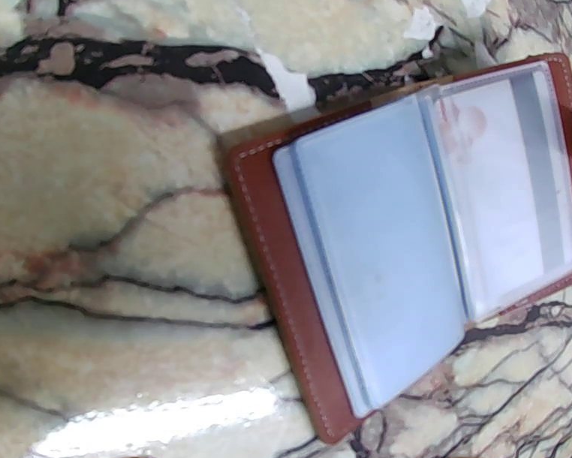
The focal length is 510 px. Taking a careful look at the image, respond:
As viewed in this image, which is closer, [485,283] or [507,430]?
[485,283]

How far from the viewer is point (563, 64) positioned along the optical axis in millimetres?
174

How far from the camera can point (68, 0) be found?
108mm

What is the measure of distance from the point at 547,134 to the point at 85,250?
173 millimetres

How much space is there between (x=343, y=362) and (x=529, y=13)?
8.67 inches

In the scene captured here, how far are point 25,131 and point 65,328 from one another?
4.9 cm

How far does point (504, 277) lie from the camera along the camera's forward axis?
192 mm

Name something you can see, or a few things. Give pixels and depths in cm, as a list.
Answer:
- card holder [412, 242]: 16.7 cm

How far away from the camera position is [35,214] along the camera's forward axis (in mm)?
108

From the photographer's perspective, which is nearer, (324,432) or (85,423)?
(85,423)

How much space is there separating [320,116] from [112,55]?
2.61 inches

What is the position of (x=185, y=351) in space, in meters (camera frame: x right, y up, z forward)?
(-0.028, -0.033, 0.133)

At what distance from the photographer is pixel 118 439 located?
12.2 centimetres

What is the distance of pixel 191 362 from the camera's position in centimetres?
13.4

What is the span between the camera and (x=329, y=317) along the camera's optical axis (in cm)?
15.1

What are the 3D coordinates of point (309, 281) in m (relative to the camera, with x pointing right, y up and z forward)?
(0.007, -0.015, 0.147)

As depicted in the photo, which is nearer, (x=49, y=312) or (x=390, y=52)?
(x=49, y=312)

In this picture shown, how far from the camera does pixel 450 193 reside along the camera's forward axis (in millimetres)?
179
